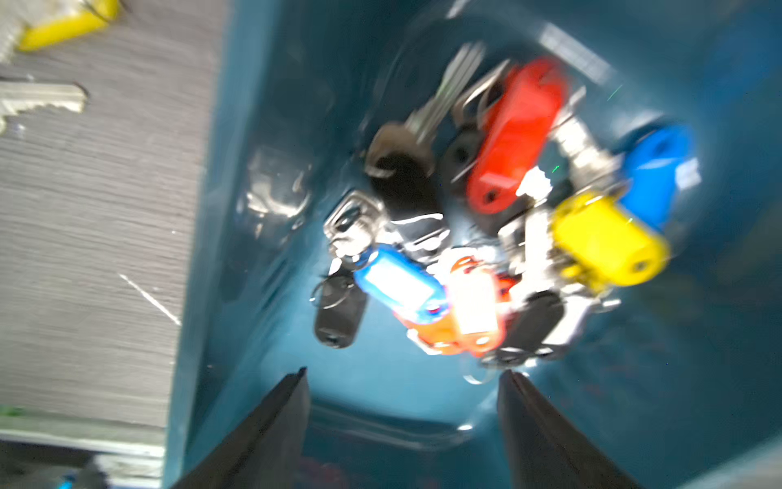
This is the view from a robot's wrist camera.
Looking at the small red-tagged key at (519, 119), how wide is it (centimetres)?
About 2.1 centimeters, judging by the image.
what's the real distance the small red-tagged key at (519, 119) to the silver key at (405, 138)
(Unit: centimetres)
About 3.8 centimeters apart.
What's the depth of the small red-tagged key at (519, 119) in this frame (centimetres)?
About 8.7 centimeters.
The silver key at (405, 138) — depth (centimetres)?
The silver key at (405, 138) sits about 9.8 centimeters away.
